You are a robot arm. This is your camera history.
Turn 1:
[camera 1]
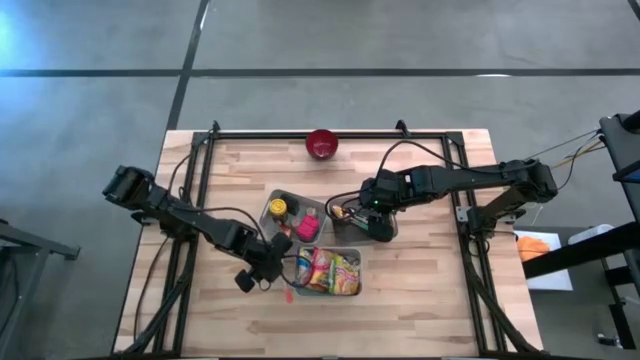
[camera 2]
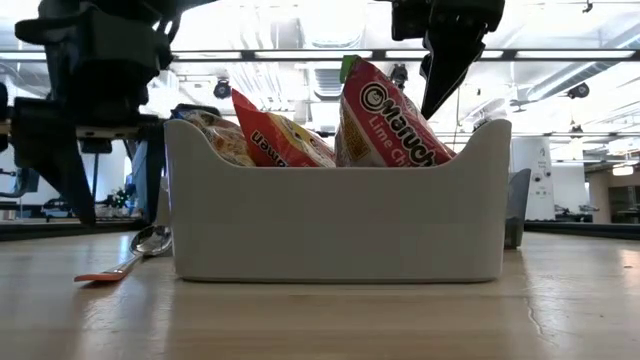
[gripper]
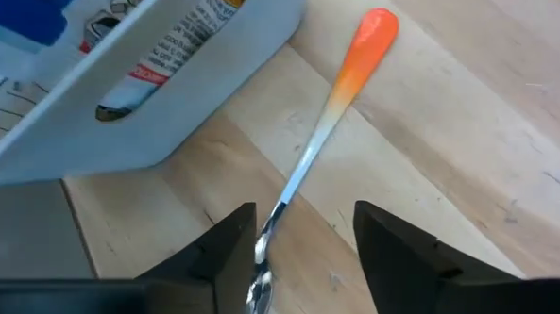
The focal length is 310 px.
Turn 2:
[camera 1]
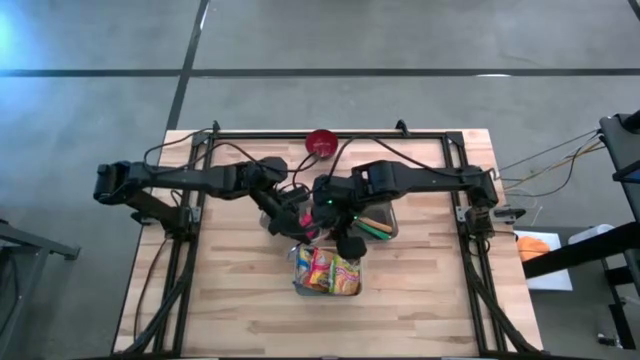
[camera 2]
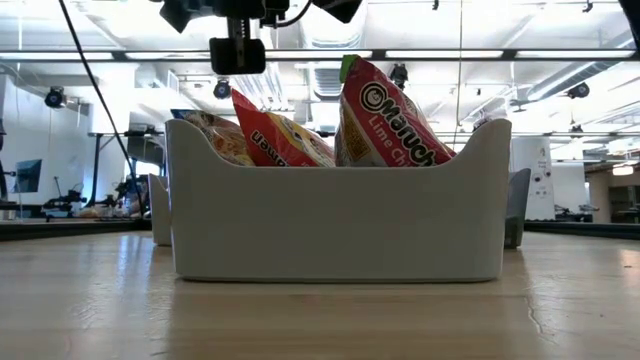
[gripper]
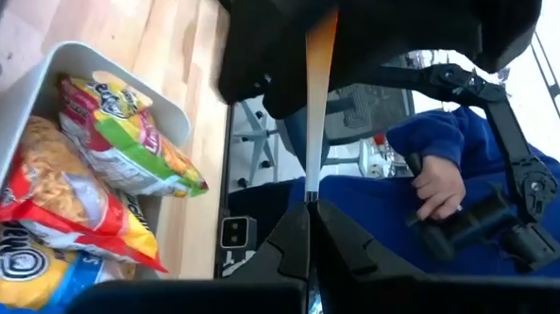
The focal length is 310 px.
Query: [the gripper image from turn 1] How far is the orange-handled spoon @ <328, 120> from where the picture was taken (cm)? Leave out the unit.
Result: 13.6
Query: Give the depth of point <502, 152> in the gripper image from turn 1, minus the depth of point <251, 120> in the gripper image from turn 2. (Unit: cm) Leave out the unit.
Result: -197.2
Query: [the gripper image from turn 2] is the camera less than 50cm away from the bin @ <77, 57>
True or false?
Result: true
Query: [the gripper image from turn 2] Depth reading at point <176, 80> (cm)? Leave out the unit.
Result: 43.1
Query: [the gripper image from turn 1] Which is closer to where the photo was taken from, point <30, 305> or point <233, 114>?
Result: point <30, 305>
